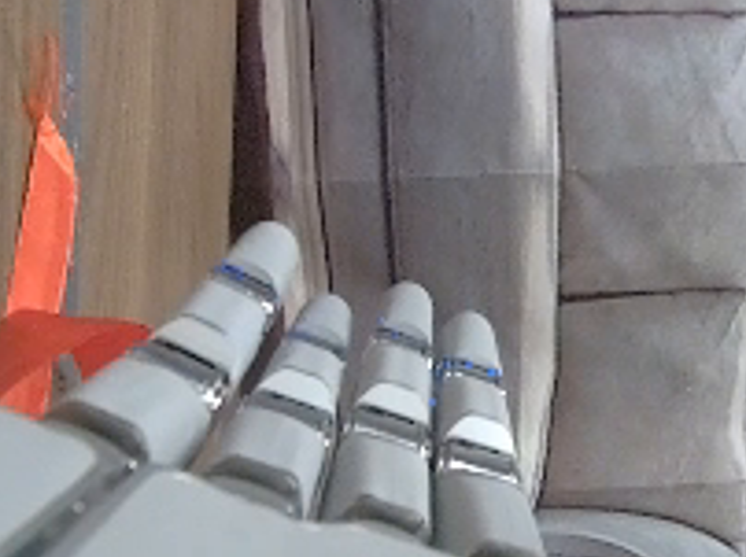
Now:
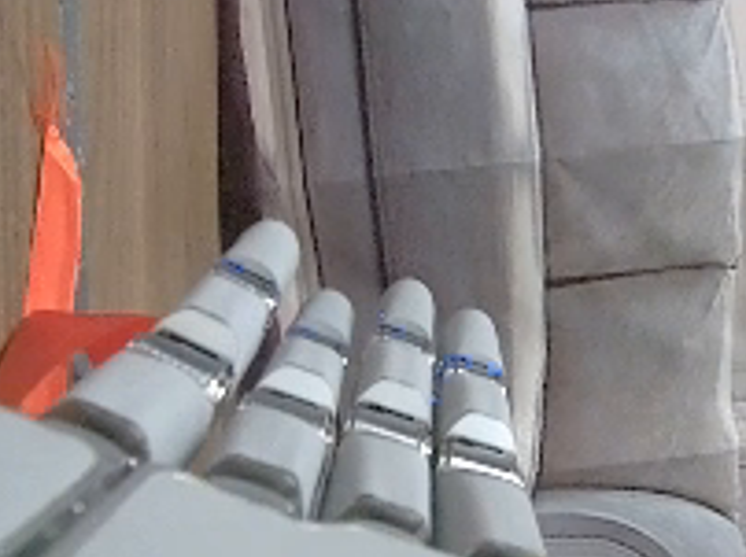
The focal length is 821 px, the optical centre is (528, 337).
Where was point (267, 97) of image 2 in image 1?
[285, 94]
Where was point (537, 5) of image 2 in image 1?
[564, 13]
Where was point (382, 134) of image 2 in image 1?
[399, 136]
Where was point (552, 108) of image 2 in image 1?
[574, 120]
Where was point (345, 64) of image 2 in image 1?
[365, 63]
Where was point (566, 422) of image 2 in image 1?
[572, 441]
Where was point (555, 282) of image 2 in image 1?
[568, 297]
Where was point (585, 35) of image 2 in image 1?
[612, 46]
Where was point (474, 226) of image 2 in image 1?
[488, 236]
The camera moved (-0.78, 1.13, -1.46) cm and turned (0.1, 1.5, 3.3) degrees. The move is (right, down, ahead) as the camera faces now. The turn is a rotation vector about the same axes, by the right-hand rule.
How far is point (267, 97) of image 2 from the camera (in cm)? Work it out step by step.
In image 1: (285, 94)
Lens distortion: small, but non-square pixels can throw off triangulation
Depth by eye ≈ 58.0 cm
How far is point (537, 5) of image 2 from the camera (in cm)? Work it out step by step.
In image 1: (564, 13)
Lens distortion: small, but non-square pixels can throw off triangulation
Depth by eye ≈ 59.1 cm
